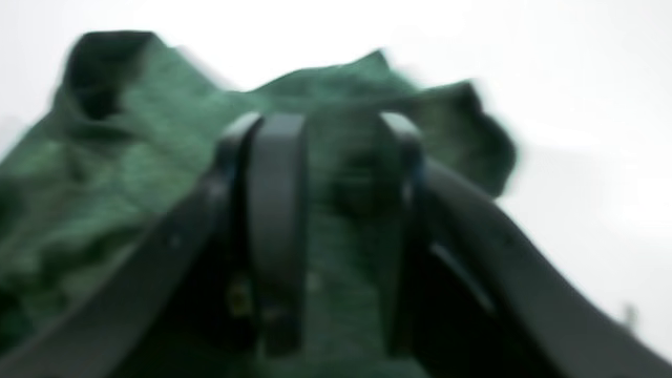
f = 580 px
- distance from camera to the point at (630, 50)?
A: 26.0 centimeters
B: 40.6 centimeters
C: 16.7 centimeters
- C
- How far off is the point at (505, 105) from whoever took this picture?
A: 17.7 centimeters
B: 69.6 centimeters
C: 28.0 centimeters
D: 44.1 centimeters
- A
- Who's closer to the camera, the point at (544, 341) or the point at (507, 102)?
A: the point at (507, 102)
B: the point at (544, 341)
- B
- What's the distance to the point at (574, 257) from the camera position?
A: 24.8 centimeters
B: 17.3 centimeters
- B
- Estimate how far the point at (507, 102) lies from the point at (505, 105) in the physical scene. Use centimetres.
- 0.1 centimeters
- How far away from the viewer does the point at (542, 162) sit?
A: 4.1 centimeters
B: 8.4 centimeters
C: 17.5 centimeters
D: 2.0 centimeters
- C
